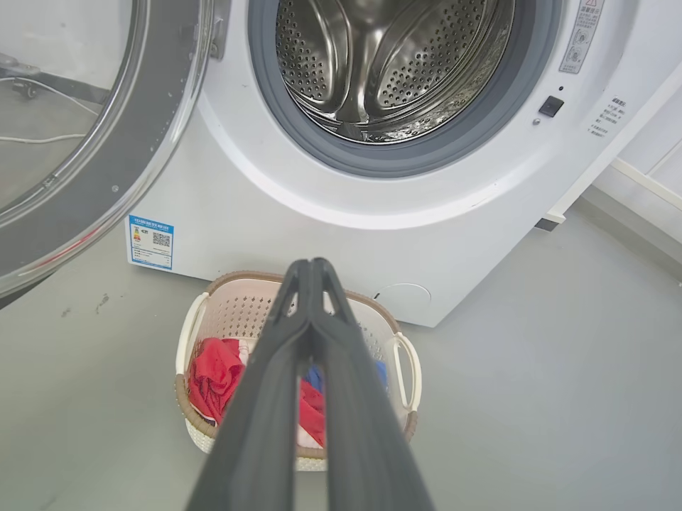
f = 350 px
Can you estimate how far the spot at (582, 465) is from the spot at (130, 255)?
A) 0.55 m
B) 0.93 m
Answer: B
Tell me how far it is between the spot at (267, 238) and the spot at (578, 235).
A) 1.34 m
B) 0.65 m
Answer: A
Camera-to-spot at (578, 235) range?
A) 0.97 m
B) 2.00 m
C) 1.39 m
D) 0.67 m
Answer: C
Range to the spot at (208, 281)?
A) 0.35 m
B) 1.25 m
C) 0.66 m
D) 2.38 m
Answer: C
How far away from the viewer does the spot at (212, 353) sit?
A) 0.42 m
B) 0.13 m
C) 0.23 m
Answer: A
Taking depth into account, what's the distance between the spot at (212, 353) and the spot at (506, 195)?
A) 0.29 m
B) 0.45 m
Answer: B
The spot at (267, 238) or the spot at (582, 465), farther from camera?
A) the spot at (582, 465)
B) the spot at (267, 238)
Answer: A
